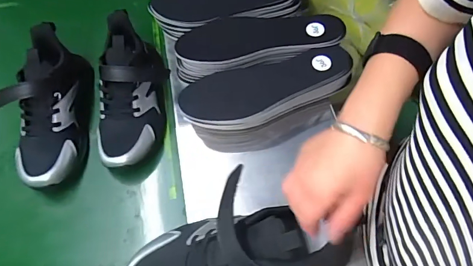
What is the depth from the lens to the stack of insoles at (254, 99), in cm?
54.2
